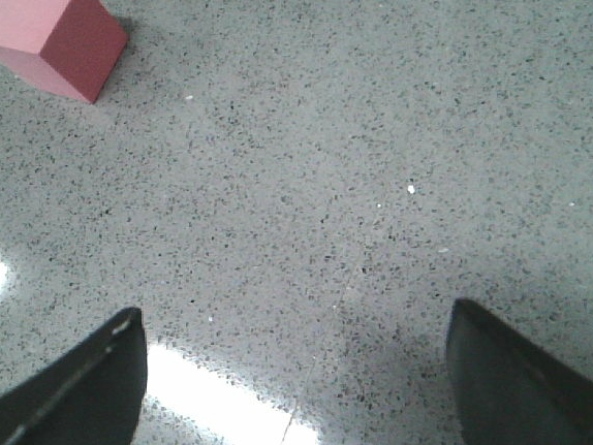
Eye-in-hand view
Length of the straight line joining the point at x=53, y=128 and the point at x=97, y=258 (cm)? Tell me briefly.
Measured point to point, the point at x=53, y=128 and the point at x=97, y=258 are 11.1cm apart.
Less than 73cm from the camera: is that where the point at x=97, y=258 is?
Yep.
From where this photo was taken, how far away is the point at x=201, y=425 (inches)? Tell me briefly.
In camera coordinates, the point at x=201, y=425 has a depth of 11.1in.
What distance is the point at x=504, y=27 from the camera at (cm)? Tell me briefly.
The z-distance from the camera to the point at x=504, y=27 is 31.7cm.
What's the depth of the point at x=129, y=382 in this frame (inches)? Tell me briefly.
The depth of the point at x=129, y=382 is 4.1in.
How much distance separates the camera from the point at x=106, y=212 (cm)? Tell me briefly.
The point at x=106, y=212 is at a depth of 33.6cm.
